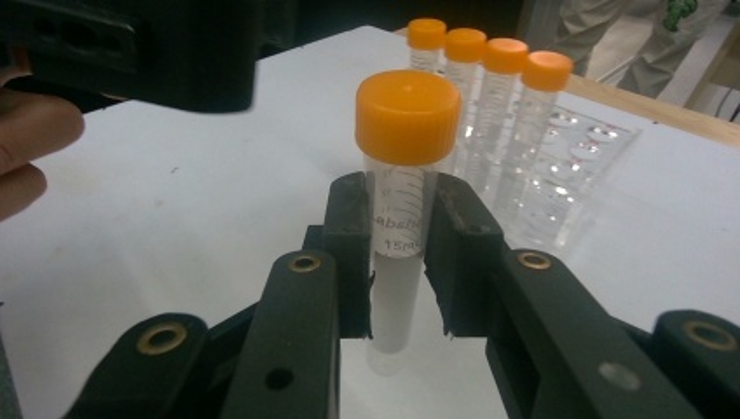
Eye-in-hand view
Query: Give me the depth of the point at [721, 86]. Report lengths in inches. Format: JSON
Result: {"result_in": 47.2}
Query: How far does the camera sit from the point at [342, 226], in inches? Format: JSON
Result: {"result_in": 3.0}
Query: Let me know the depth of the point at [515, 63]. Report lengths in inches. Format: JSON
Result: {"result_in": 7.1}
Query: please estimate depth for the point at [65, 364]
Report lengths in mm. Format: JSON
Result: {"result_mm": 195}
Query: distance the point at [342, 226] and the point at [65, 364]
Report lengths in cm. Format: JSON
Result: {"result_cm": 20.7}
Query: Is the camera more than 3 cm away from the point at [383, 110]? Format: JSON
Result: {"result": true}
